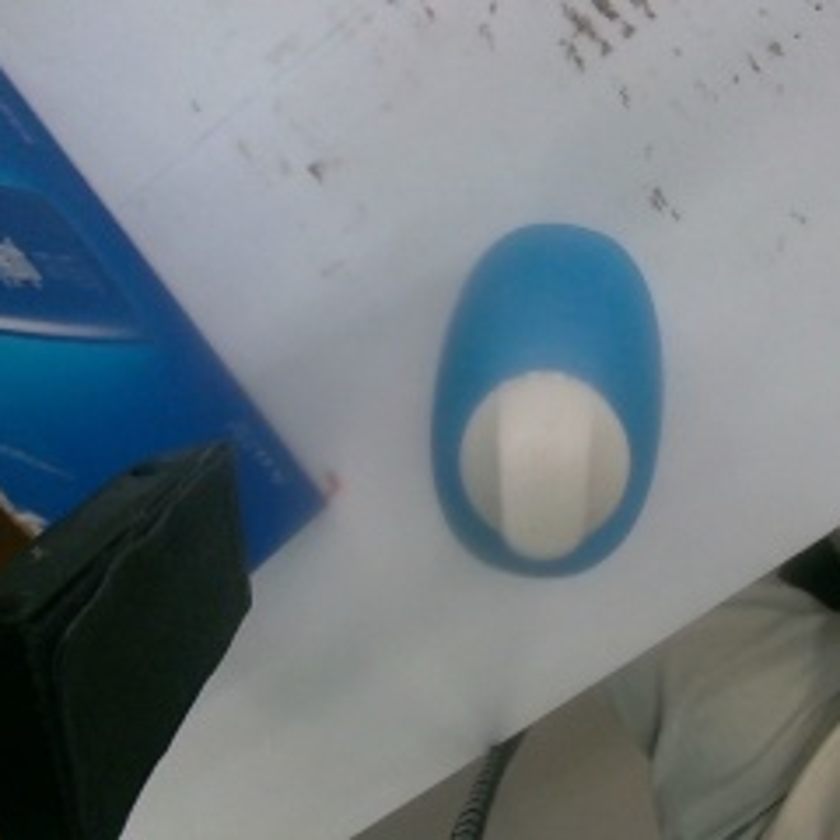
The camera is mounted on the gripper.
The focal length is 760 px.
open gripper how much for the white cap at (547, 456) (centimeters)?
Maybe 3.2 centimeters.
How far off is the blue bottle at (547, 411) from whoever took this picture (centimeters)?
It's roughly 14.1 centimeters from the lens.
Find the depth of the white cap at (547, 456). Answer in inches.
That's 5.5 inches.
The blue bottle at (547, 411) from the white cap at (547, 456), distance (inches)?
Straight line: 0.3 inches.
